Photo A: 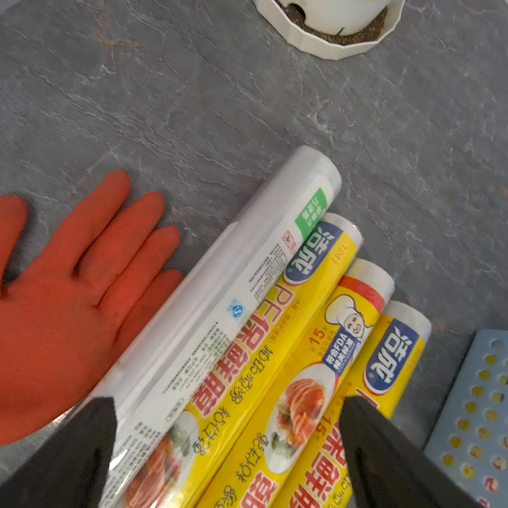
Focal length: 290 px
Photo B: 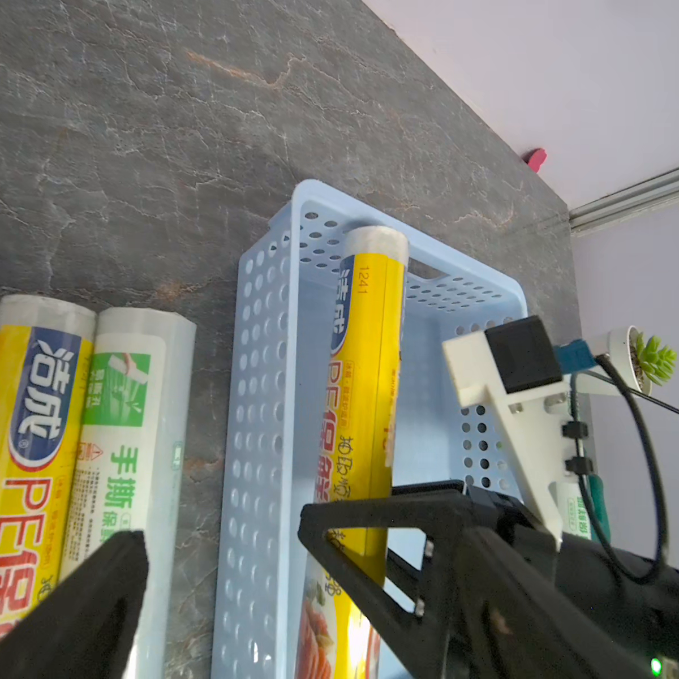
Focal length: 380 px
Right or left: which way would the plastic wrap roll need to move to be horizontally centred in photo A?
right
